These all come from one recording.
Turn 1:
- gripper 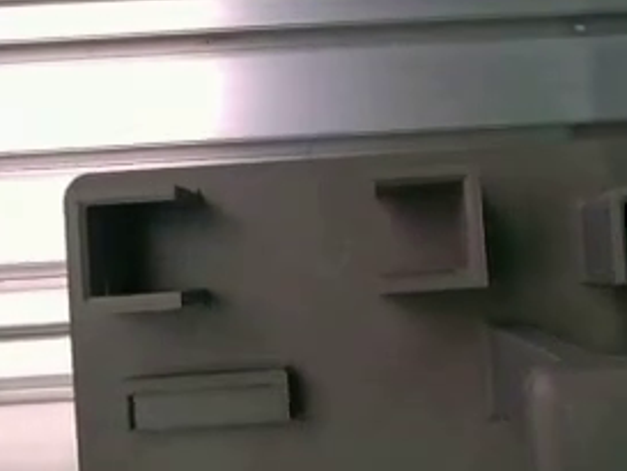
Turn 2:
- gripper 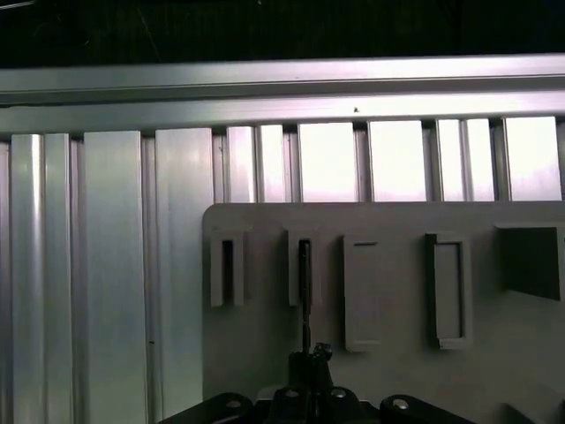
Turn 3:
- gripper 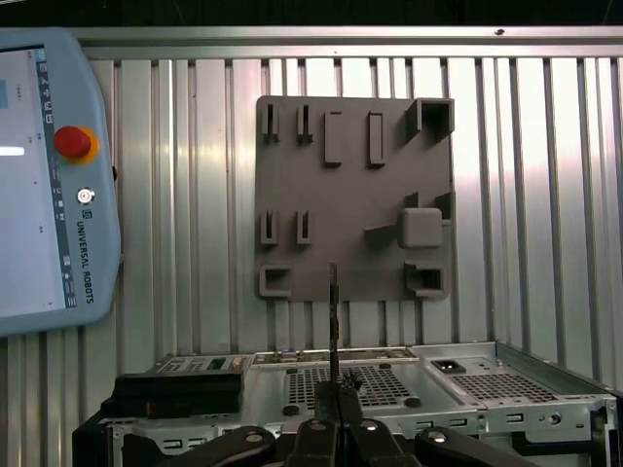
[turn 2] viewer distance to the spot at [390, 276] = 18 centimetres
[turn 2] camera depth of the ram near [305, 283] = 17 centimetres
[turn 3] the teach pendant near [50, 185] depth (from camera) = 37 centimetres
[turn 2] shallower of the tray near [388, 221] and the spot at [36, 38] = the tray near [388, 221]
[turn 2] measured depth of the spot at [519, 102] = 20 centimetres
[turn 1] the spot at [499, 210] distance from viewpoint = 31 centimetres
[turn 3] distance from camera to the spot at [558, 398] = 26 centimetres
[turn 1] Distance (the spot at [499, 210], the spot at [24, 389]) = 18 centimetres
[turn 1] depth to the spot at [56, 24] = 33 centimetres
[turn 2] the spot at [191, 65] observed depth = 19 centimetres
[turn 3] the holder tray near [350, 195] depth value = 41 centimetres
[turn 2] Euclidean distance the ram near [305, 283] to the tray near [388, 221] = 6 centimetres
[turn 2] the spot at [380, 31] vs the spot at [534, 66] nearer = the spot at [534, 66]
